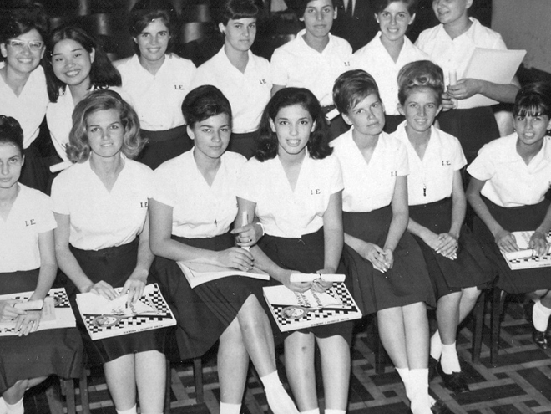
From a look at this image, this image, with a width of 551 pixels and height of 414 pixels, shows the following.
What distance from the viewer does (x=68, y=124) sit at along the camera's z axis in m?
4.09

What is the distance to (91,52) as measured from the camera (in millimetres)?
4075

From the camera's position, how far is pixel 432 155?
3.96 m

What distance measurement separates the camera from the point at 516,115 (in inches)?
160

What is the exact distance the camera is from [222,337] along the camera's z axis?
3.46m

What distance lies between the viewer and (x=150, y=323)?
332cm

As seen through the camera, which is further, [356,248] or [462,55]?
[462,55]

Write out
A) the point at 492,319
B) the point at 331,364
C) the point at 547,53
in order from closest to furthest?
the point at 331,364, the point at 492,319, the point at 547,53

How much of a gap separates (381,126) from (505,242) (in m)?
0.82

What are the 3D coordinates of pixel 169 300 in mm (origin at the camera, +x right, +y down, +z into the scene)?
(-440, 389, 3529)

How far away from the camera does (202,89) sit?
11.5 feet

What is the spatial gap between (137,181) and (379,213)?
1.10 meters

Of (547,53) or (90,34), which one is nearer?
(90,34)

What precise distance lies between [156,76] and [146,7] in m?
0.36

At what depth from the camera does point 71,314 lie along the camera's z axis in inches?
133

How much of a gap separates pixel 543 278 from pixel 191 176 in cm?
170

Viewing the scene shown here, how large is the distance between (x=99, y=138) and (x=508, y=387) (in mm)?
2108

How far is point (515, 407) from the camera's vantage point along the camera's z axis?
365cm

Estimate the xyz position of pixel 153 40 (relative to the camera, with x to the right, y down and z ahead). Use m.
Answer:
(-0.62, -0.84, 4.29)

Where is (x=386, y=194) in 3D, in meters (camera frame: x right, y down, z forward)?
(0.50, -0.06, 3.83)

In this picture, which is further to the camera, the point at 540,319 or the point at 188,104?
the point at 540,319

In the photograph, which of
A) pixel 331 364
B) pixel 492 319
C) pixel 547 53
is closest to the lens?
pixel 331 364

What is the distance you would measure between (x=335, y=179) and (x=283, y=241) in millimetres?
353
